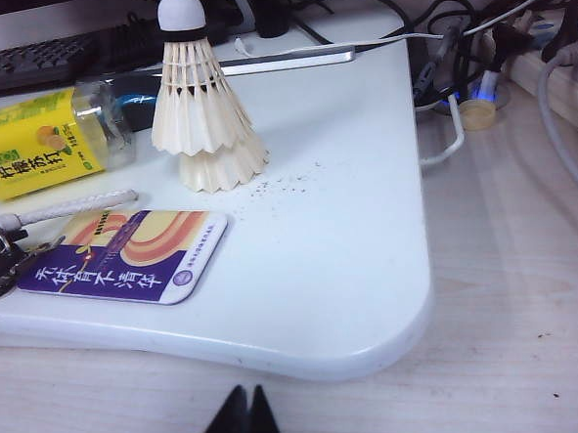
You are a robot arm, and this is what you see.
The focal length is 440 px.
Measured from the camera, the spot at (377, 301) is 202 mm away.
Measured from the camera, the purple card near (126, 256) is 252 mm away.
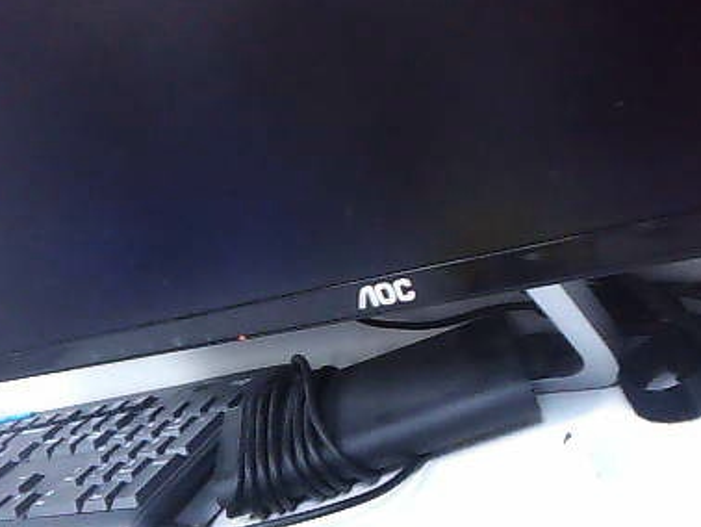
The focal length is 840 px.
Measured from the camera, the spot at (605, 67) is 243 mm away.
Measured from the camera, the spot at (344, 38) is 275 mm away.
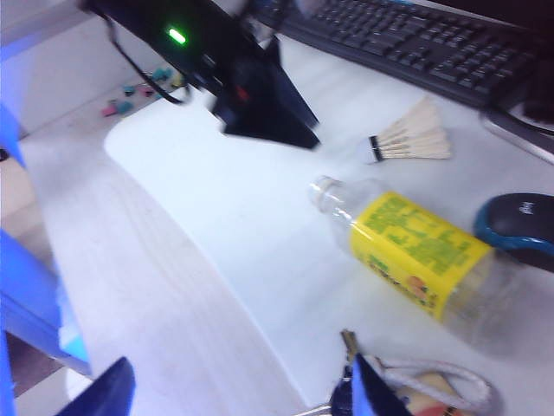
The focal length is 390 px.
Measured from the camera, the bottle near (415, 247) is 271 mm away.
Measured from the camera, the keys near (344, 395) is 257 mm away.
